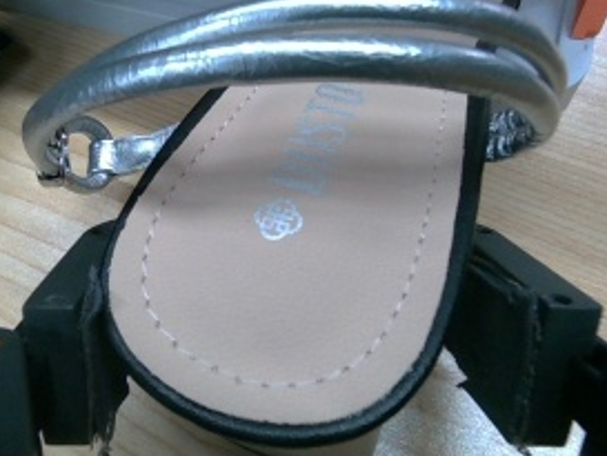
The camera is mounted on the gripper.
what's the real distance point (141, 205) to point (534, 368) Approximately 58 mm.
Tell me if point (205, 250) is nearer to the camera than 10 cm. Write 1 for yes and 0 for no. 1
